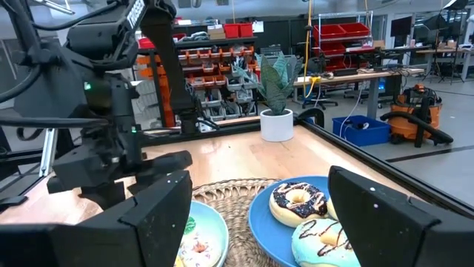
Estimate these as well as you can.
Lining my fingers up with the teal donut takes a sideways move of 2.7 inches to the right.
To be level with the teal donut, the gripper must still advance 3.5 inches.
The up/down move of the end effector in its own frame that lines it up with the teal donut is 5.6 inches down.
